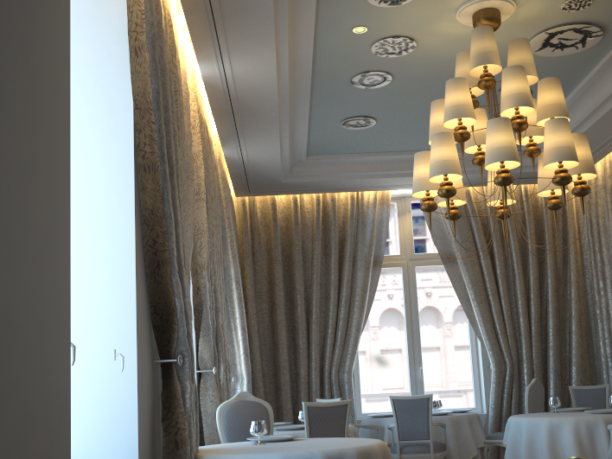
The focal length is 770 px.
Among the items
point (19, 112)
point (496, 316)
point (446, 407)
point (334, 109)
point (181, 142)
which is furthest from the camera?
point (446, 407)

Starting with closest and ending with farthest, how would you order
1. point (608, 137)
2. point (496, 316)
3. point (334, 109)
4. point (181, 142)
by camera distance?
point (181, 142) < point (334, 109) < point (608, 137) < point (496, 316)

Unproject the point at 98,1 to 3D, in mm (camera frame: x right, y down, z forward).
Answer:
(-1308, -1438, 4923)

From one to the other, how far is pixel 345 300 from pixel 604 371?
3.72 m

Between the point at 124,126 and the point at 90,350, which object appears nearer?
the point at 90,350

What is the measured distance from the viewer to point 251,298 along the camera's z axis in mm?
10873

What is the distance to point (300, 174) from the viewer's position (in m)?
10.5

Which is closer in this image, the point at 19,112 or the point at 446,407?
the point at 19,112

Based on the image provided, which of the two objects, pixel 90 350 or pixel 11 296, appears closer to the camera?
pixel 11 296

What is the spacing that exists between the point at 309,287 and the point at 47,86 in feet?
27.4

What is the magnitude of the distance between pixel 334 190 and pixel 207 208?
399 centimetres

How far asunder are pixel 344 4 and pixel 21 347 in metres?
4.65

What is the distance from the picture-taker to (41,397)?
271cm

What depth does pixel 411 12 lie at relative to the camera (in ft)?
21.6

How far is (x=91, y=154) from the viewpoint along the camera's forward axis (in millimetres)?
4709

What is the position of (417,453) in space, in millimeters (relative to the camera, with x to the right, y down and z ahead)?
(1226, 2450, 8277)

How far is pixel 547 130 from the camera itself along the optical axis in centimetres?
580

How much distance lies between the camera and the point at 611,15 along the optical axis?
6826 millimetres

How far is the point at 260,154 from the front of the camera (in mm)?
9331

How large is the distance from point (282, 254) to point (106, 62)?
666 cm

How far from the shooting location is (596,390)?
31.1ft

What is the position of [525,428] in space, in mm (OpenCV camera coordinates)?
(2219, 2012, 7670)

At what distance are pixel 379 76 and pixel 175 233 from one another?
3.70m
